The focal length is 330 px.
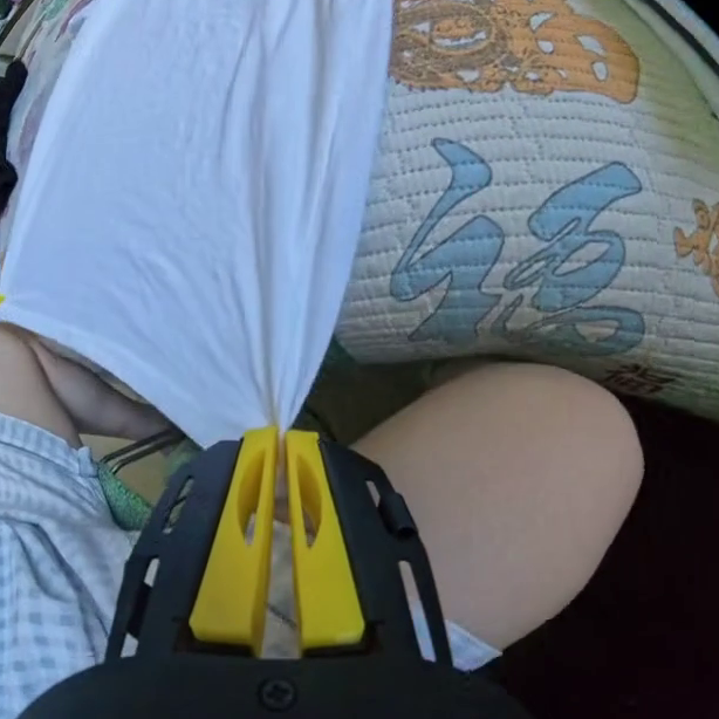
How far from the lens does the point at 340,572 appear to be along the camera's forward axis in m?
0.063

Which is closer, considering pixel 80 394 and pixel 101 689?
pixel 101 689

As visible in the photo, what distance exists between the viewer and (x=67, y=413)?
38.4 centimetres

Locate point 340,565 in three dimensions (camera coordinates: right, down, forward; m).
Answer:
(-0.003, 0.045, 0.065)

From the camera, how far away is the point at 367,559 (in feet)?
0.220

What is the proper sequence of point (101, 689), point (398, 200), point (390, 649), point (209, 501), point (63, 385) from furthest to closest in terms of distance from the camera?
point (63, 385) → point (398, 200) → point (209, 501) → point (390, 649) → point (101, 689)

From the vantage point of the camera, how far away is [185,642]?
0.041 meters

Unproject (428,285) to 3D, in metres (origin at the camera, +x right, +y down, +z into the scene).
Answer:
(0.042, -0.045, 0.203)

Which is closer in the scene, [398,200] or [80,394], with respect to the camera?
[398,200]

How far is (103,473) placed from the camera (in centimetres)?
32.8

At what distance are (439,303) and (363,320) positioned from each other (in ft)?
0.179

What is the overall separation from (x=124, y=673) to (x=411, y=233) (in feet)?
0.711

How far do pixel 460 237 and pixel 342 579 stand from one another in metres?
0.178

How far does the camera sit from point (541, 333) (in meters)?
0.201

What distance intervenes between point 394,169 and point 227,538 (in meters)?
0.203

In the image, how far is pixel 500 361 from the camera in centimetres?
24.0

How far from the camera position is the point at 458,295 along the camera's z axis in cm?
20.0

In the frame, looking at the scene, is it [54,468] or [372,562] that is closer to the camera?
[372,562]

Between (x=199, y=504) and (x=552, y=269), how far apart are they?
20.1 centimetres

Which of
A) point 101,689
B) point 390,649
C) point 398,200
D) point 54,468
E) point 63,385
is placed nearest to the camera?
point 101,689

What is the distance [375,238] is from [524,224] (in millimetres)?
85

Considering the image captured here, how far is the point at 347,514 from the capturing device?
7.9 centimetres

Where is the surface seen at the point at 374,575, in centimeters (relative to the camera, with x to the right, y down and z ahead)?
(0.5, 4.6, 6.3)
